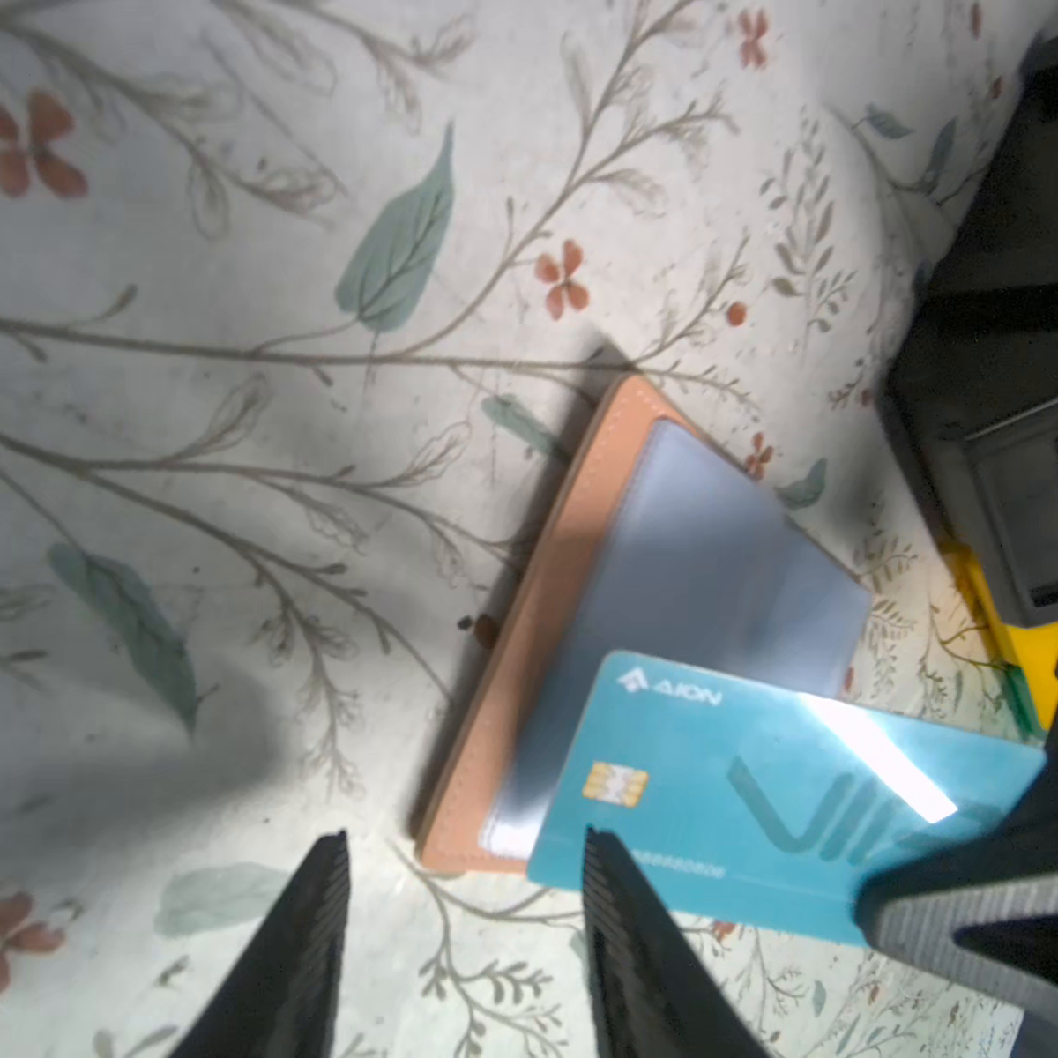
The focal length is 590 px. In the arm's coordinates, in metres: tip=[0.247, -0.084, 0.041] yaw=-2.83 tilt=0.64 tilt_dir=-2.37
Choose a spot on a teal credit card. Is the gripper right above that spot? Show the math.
Teal credit card: at (765, 791)
Going straight down, the gripper lands at: (386, 777)
Gap right in the image ≈ 0.056 m
Gap up in the image ≈ 0.001 m
Image right, in the arm's axes = (cos(yaw), sin(yaw)) = (cos(-2.83), sin(-2.83)) = (-0.952, -0.307)
Image up, in the arm's axes = (-sin(yaw), cos(yaw)) = (0.307, -0.952)
Move = gap right × image right + gap up × image up = 0.056 × (-0.952, -0.307) + 0.001 × (0.307, -0.952) = (-0.053, -0.018) m
New position = tip + move = (0.247, -0.084) + (-0.053, -0.018) = (0.194, -0.102) m
Distance to move = √((-0.053)² + (-0.018)²) = 0.056 m
Lined up (within 0.02 m)? 0.056 ≥ 0.02, so no
